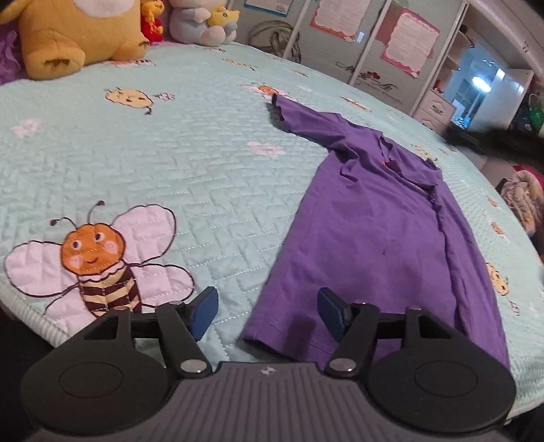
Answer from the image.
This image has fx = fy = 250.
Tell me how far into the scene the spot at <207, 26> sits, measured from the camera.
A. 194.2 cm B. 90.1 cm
B
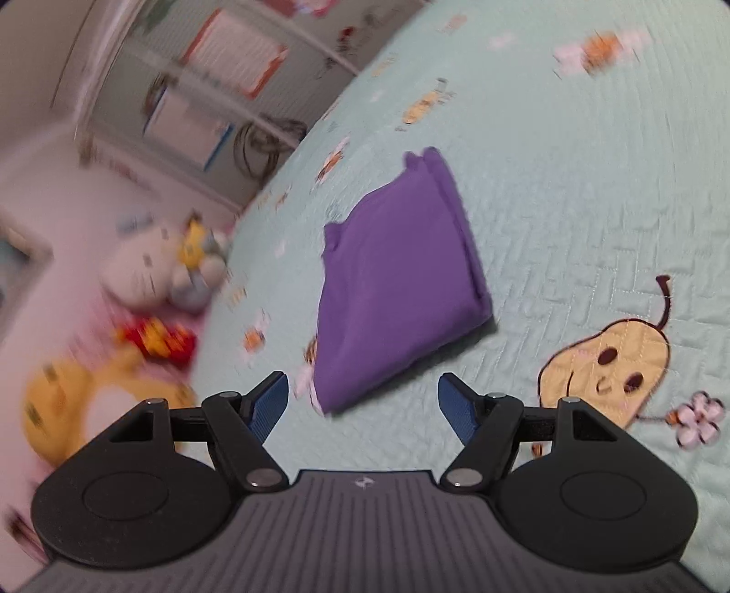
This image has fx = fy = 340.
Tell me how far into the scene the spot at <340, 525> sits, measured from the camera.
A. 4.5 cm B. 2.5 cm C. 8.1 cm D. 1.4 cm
A
